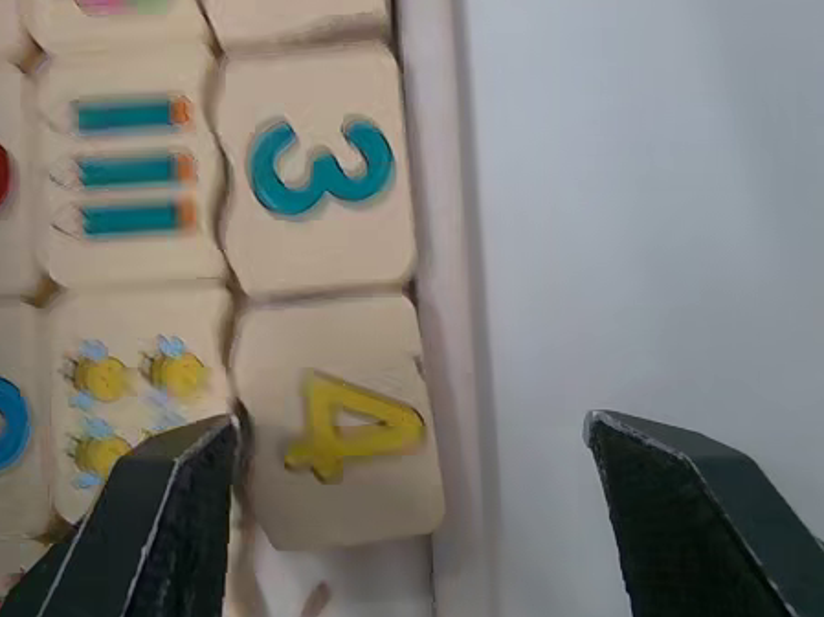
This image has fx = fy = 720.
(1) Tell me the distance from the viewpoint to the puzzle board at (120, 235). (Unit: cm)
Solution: Its depth is about 10.9cm.
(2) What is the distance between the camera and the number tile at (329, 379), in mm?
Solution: It's 109mm away.
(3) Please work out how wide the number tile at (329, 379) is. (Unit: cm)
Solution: Roughly 2.7cm.
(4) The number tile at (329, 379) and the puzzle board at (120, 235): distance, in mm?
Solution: Roughly 39mm.
